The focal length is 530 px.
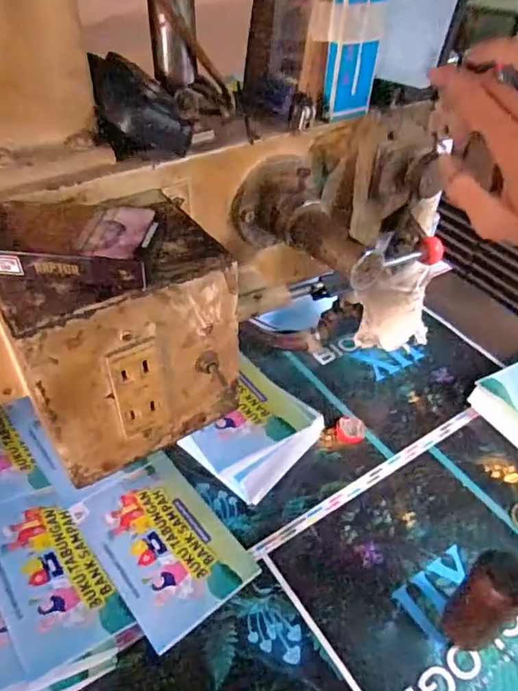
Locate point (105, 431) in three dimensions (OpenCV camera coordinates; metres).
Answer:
(-0.090, 0.050, 0.309)

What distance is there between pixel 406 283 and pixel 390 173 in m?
0.151

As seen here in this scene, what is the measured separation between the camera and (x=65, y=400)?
27.9 cm

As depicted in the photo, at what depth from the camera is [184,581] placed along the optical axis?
0.461 m

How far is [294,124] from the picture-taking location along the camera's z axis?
37.8 centimetres

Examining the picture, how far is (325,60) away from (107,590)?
453 mm

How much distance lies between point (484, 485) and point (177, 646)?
1.115ft

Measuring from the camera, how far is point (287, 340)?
629 millimetres

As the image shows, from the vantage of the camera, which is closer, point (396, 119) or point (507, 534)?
point (396, 119)

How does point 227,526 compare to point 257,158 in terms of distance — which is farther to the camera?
point 227,526

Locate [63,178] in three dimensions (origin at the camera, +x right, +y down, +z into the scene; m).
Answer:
(-0.115, -0.099, 0.311)

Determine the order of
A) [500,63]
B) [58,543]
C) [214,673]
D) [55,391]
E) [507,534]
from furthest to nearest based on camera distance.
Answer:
[507,534] → [58,543] → [214,673] → [500,63] → [55,391]

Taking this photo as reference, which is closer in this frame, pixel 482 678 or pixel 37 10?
pixel 37 10

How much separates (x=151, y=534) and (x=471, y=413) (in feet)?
1.262

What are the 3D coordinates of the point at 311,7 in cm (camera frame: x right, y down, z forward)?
(3.6, -23.1, 35.7)

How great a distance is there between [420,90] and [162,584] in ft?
1.555

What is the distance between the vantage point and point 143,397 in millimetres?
311

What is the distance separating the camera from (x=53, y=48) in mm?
290

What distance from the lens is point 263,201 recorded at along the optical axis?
0.398 metres

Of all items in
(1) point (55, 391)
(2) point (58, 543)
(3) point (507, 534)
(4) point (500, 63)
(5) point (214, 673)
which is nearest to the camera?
(1) point (55, 391)

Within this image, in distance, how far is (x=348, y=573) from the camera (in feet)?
1.567

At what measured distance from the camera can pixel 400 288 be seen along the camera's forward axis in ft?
1.914

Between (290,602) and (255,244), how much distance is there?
30.7cm
